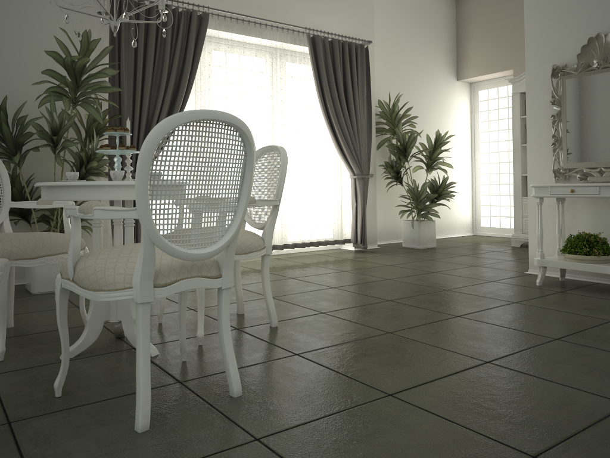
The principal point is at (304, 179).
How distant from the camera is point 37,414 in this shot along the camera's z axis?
1858 mm

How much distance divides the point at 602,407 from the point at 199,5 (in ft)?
15.7

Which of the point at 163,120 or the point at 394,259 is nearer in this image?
the point at 163,120

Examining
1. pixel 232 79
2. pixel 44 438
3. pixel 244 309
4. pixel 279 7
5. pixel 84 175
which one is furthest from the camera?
pixel 279 7

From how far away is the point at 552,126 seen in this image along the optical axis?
4576mm

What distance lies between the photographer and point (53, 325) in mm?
3100

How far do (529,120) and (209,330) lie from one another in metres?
3.46

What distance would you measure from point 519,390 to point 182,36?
173 inches

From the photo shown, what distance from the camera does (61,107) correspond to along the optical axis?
15.5 feet

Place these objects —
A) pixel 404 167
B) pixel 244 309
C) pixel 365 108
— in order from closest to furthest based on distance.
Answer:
pixel 244 309 → pixel 365 108 → pixel 404 167

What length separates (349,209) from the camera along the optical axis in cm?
663

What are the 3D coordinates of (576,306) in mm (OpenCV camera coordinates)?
(1778, 831, 3445)

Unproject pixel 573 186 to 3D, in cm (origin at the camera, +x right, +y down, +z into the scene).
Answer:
(217, 6, 425)

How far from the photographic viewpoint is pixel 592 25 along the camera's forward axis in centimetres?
434

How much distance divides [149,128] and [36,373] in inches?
119

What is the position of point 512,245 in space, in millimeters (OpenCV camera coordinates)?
(2733, 873, 6943)

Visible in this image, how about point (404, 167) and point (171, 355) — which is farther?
point (404, 167)

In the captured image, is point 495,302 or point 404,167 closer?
point 495,302

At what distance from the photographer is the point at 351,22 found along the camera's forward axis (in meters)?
6.79

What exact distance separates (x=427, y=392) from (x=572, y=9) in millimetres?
3795

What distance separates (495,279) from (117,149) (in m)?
3.28

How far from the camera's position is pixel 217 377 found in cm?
221

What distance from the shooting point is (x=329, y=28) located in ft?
21.6
